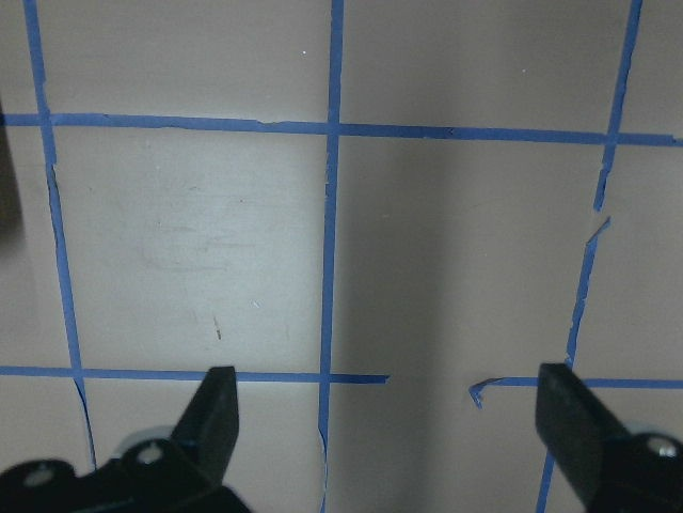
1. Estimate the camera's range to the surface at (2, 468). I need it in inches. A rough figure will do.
20 inches
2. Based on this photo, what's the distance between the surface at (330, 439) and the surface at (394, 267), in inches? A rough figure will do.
8 inches
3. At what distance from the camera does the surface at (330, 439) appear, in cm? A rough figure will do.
52 centimetres
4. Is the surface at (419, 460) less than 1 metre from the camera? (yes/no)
Yes
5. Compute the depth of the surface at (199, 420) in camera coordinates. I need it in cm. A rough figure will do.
11 centimetres
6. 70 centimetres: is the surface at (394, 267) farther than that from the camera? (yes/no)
No
